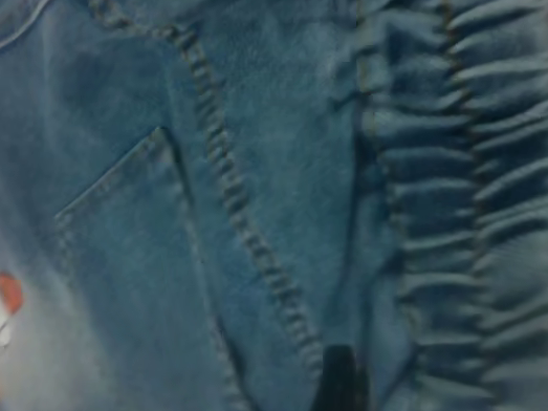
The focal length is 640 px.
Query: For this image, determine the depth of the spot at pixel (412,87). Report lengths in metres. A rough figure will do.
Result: 0.16 metres
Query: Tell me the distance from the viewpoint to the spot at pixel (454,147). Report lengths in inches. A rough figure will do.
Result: 6 inches
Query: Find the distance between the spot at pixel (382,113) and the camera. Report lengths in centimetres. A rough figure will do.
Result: 16 centimetres
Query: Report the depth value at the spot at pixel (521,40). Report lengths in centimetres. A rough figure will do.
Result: 15 centimetres
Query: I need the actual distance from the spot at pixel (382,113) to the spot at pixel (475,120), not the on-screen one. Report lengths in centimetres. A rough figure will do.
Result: 2 centimetres
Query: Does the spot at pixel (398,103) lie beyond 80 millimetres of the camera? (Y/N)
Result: Y
